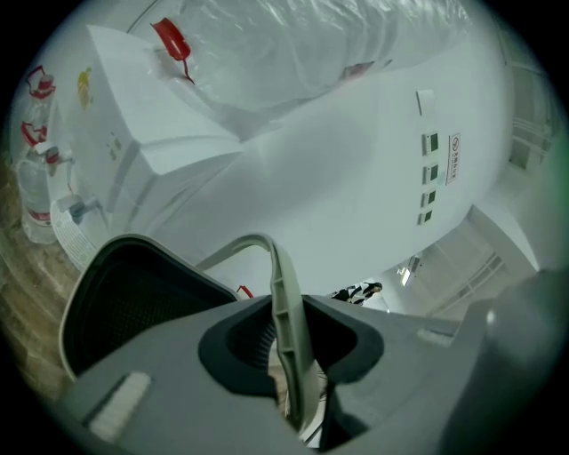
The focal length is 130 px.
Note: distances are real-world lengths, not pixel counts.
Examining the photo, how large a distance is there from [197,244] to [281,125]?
20.84 inches

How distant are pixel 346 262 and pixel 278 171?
1.831ft

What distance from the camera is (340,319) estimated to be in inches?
2.33

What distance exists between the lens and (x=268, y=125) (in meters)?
0.279

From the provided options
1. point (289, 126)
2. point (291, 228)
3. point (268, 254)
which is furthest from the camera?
point (268, 254)

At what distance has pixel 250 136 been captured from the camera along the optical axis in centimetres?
29.0

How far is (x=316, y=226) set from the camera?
19.20 inches

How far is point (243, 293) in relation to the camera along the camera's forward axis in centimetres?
51.8

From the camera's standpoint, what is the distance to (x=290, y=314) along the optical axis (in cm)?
8.1

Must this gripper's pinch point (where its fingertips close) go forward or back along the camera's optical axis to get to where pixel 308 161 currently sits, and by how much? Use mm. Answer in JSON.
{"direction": "forward", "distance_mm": 236}

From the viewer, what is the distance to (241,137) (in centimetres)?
28.5

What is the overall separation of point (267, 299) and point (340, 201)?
420 millimetres

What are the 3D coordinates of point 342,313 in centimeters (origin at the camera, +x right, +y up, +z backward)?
(3.1, -4.7, -6.4)

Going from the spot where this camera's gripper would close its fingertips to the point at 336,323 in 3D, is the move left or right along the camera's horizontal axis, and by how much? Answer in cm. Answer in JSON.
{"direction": "right", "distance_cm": 1.8}

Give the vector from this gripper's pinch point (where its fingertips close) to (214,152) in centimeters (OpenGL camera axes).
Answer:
(-10.1, 15.3, -4.0)

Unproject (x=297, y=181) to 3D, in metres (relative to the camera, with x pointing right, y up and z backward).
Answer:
(0.033, 0.136, -0.380)

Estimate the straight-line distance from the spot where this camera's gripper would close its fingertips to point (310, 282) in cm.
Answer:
69.3

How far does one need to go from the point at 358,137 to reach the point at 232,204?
1.402 feet

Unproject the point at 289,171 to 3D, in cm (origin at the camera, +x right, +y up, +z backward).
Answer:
(0.9, 16.0, -35.8)

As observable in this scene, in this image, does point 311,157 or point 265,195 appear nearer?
point 311,157

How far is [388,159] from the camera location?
0.344 m

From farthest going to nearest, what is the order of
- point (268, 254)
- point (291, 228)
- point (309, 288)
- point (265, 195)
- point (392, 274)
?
point (392, 274) > point (309, 288) > point (268, 254) > point (291, 228) > point (265, 195)

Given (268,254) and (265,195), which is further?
(268,254)

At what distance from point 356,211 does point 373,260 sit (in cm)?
40.7

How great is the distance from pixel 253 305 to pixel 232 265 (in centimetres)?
57.8

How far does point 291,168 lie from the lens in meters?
0.355

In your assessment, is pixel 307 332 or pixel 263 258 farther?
pixel 263 258
